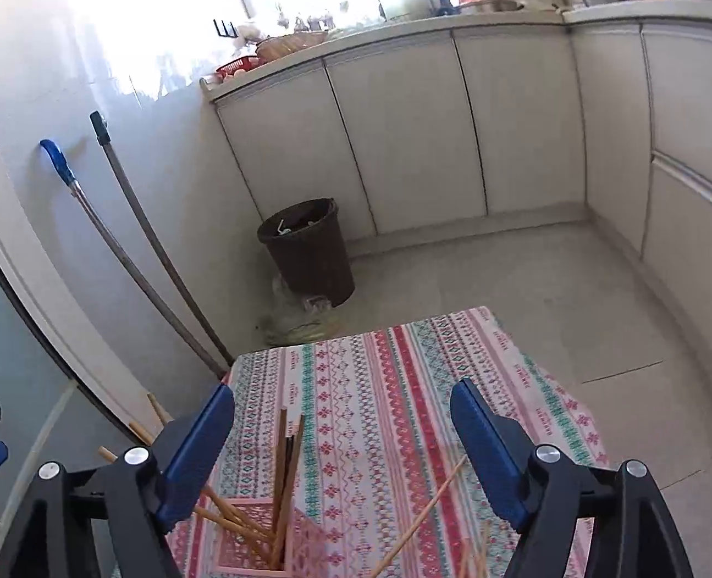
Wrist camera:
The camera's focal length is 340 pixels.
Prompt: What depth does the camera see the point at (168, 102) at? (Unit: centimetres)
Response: 74.8

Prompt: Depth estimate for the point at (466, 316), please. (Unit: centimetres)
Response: 51.2

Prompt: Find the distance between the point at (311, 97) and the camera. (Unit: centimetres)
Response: 93.4

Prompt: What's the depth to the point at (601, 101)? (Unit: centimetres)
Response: 68.7

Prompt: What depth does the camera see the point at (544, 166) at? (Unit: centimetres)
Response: 96.7

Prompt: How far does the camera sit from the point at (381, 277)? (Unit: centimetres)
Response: 115.7

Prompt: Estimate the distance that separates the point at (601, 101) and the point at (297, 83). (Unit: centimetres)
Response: 93.7

